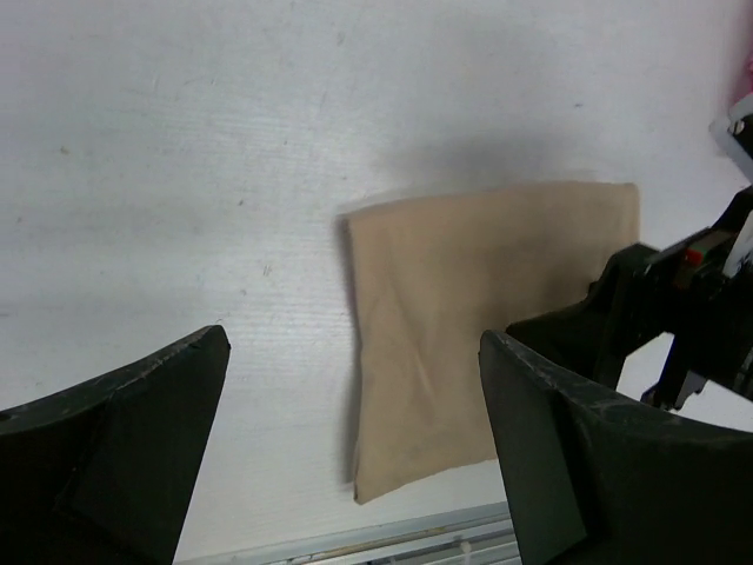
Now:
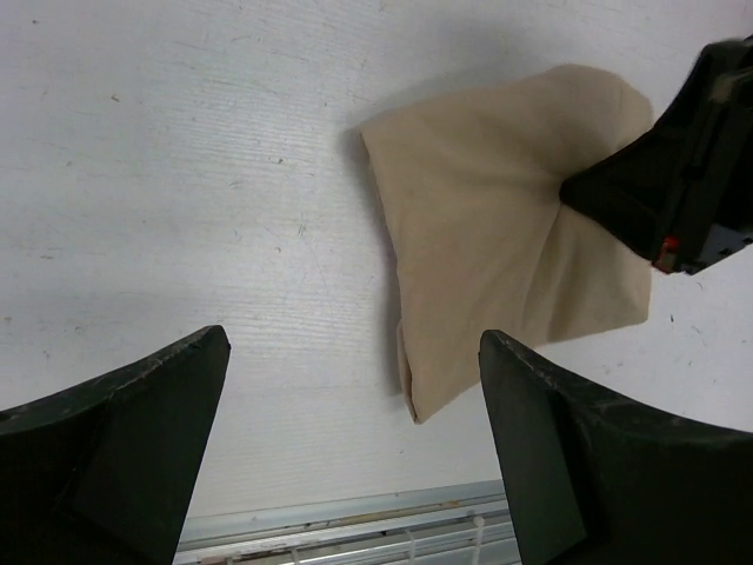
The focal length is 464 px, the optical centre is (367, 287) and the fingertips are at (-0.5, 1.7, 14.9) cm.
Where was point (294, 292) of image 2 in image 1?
[263, 333]
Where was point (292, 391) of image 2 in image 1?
[265, 431]
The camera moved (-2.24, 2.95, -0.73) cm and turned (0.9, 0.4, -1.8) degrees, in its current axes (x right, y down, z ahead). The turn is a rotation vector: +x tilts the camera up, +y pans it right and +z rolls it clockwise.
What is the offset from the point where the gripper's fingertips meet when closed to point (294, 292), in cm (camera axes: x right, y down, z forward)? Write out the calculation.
Match in image 1: (263, 333)
Lens distortion: small
Corrected for the turn = (263, 333) rotated by (-0.9, -0.4, 1.8) degrees = (258, 337)
Shift in y = 337 - 292 = 45 px
Pixels from centre = 337 - 287 = 50 px
Depth = (focal length · move down - pixels from centre · move ahead) / shift = (464 · 2.95 - 50 · (-0.73)) / 45 = (1368.8 - (-36.5)) / 45 = 1405.3 / 45 = 31.2 cm
Right of the camera = (x - centre x) · depth / focal length = (294 - 367) · 31.2 / 464 = -4.9 cm
Down from the camera = (y - centre y) · depth / focal length = (292 - 287) · 31.2 / 464 = 0.3 cm
Offset = (right, down, depth) - fingertips = (-4.9, 0.3, 31.2) - (-0.5, 1.7, 14.9) = (-4.4, -1.4, 16.3) cm
Between the fingers? no
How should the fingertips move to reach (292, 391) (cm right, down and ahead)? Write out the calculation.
Match in image 1: (265, 431)
Lens distortion: small
Corrected for the turn = (265, 431) rotated by (-0.9, -0.4, 1.8) degrees = (256, 436)
Shift in y = 436 - 391 = 45 px
Pixels from centre = 436 - 287 = 149 px
Depth = (focal length · move down - pixels from centre · move ahead) / shift = (464 · 2.95 - 149 · (-0.73)) / 45 = (1368.8 - (-108.77)) / 45 = 1477.57 / 45 = 32.8 cm
Right of the camera = (x - centre x) · depth / focal length = (292 - 367) · 32.8 / 464 = -5.3 cm
Down from the camera = (y - centre y) · depth / focal length = (391 - 287) · 32.8 / 464 = 7.4 cm
Offset = (right, down, depth) - fingertips = (-5.3, 7.4, 32.8) - (-0.5, 1.7, 14.9) = (-4.8, 5.7, 17.9) cm
Between the fingers? no
